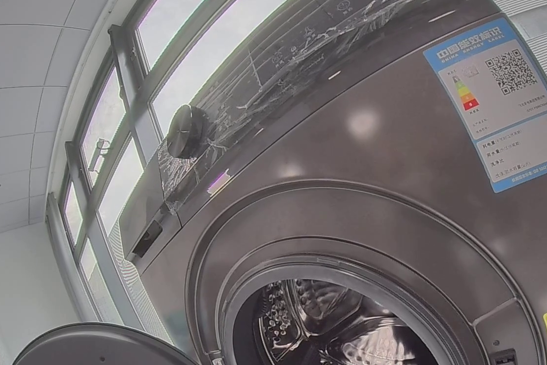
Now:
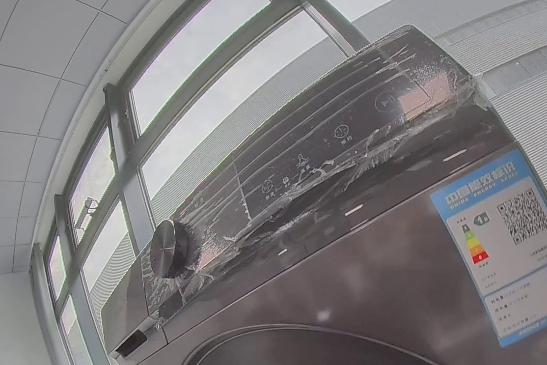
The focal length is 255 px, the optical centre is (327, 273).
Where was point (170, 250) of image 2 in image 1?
[186, 132]
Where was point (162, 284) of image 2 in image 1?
[178, 167]
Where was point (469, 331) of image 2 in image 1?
[463, 174]
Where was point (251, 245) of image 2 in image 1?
[261, 109]
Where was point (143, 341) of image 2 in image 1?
[159, 233]
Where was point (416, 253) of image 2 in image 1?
[411, 101]
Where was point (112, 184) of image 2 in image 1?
[123, 122]
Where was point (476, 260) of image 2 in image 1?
[467, 106]
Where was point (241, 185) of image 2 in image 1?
[253, 61]
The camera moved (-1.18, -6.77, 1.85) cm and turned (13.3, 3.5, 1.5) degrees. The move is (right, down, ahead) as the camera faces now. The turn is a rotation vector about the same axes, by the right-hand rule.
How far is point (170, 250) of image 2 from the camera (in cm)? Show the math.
In image 1: (186, 132)
Lens distortion: too large to triangulate
Depth ≈ 21.9 cm
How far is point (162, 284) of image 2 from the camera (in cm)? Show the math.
In image 1: (178, 167)
Lens distortion: too large to triangulate
Depth ≈ 24.7 cm
